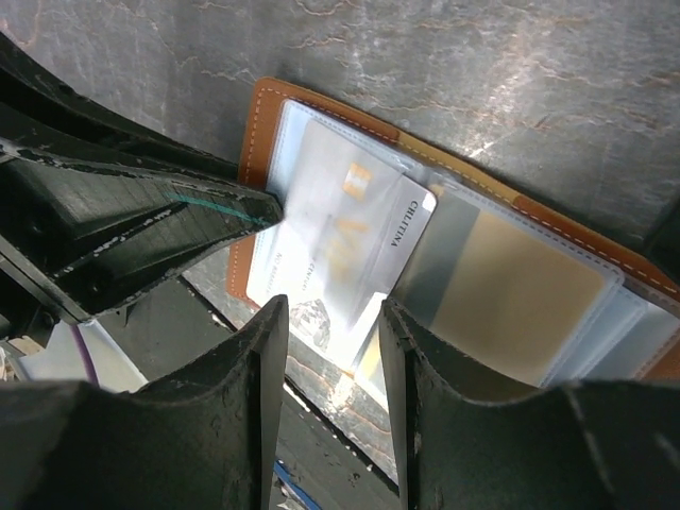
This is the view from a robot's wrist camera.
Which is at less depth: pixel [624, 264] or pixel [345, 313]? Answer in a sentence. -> The closer one is pixel [624, 264].
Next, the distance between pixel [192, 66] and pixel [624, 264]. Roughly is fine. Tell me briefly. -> Close to 7 inches.
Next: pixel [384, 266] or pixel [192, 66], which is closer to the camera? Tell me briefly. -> Looks like pixel [384, 266].
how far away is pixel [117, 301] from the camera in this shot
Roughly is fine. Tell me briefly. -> Depth: 6 inches.
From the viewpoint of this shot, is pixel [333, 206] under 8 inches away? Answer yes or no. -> yes
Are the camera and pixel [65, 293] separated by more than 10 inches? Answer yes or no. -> no
